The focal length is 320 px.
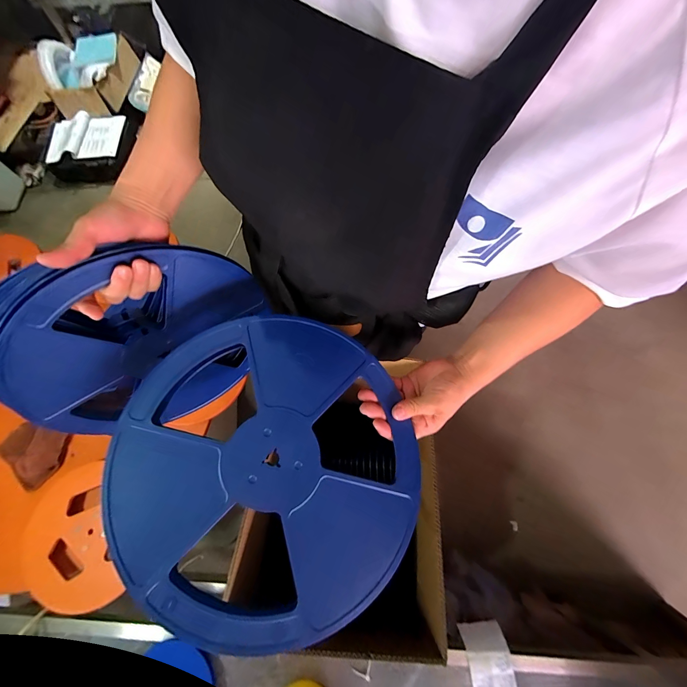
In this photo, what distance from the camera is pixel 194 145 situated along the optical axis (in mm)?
363

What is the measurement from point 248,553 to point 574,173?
2.354 ft

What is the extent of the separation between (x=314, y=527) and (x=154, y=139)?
0.44 metres

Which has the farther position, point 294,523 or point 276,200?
point 294,523

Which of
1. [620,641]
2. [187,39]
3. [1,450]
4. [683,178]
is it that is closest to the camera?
[683,178]

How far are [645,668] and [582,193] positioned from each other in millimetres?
994

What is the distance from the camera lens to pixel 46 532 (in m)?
0.63

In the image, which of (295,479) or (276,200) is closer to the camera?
(276,200)

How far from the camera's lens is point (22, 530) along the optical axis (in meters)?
0.64

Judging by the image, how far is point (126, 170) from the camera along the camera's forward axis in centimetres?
33.6

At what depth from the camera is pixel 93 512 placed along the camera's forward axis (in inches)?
25.84

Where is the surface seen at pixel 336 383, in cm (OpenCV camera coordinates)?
(-0.8, 4.6, 36.4)

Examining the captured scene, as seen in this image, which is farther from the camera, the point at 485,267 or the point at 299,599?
the point at 299,599

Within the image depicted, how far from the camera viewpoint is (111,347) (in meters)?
0.39

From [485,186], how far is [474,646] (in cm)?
84.7

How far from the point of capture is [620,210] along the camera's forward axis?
182 mm

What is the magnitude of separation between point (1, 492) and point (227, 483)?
73.3 cm

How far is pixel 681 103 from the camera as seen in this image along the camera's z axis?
0.459 feet

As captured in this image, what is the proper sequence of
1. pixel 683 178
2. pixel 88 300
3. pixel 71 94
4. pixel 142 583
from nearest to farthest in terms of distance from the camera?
1. pixel 683 178
2. pixel 142 583
3. pixel 88 300
4. pixel 71 94

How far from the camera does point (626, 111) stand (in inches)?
5.94

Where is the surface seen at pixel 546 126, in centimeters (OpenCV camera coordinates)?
(11.0, -11.7, 17.1)

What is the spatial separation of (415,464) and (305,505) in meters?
0.13

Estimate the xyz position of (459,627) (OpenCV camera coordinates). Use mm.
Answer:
(247, 602, 669)
